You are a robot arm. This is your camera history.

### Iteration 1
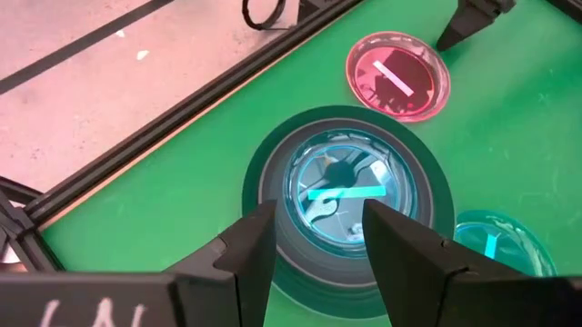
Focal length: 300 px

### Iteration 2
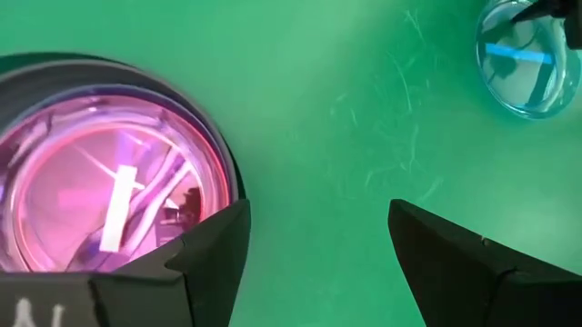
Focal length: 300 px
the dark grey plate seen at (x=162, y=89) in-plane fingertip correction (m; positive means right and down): (-0.109, -0.035)
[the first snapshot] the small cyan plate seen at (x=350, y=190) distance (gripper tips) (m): 0.242
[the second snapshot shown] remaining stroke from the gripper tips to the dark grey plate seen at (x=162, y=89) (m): 0.129
